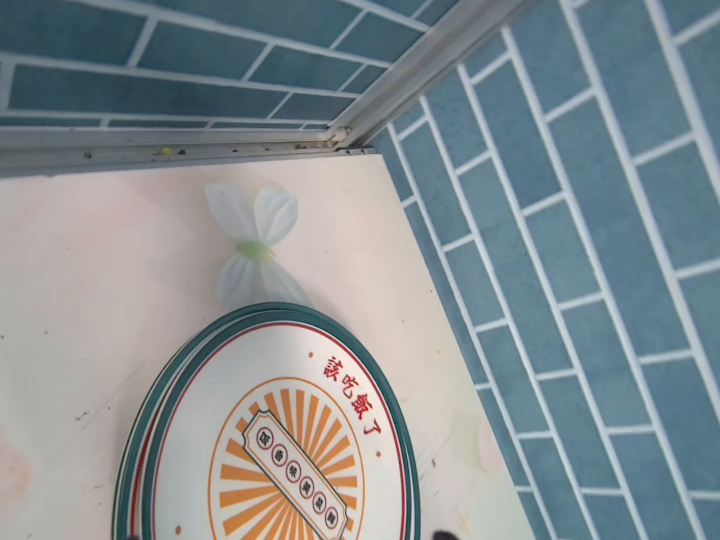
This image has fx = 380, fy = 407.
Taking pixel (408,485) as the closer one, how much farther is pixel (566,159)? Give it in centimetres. 13.6 cm
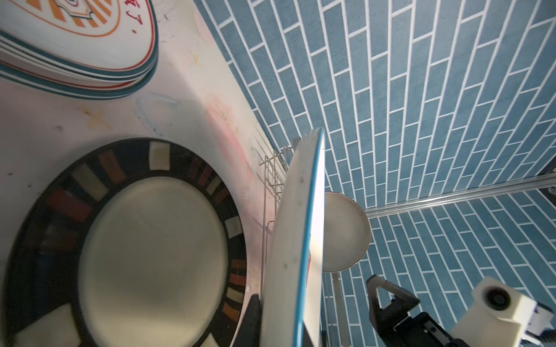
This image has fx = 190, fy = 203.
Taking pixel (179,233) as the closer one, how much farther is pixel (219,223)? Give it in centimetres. 5.6 cm
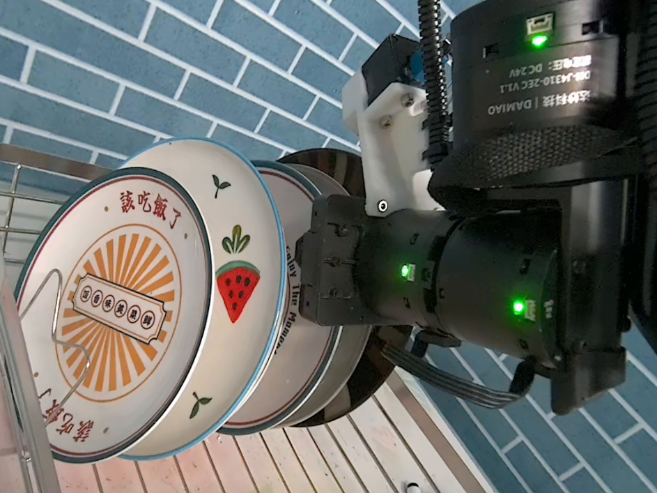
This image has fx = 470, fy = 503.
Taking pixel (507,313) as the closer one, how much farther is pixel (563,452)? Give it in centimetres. 46.5 cm
